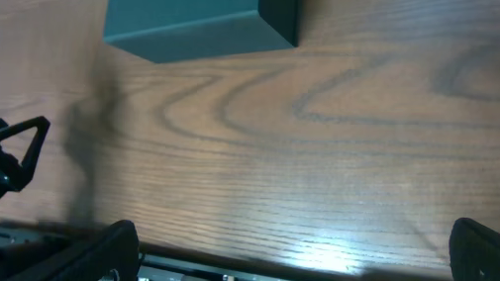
Query: How far left/right must the TCP travel to sit in line with the box at (203, 3), in cm? Positive means right.
Result: -8.0
Query: In the gripper frame, how far must I translate up or down so I'm aligned with the box at (203, 3), in cm? Count up as positive.
Result: 5.3
Query: How far forward of the tool tip is the box at (203, 3), along the tool axis, in cm?
Result: 24.0
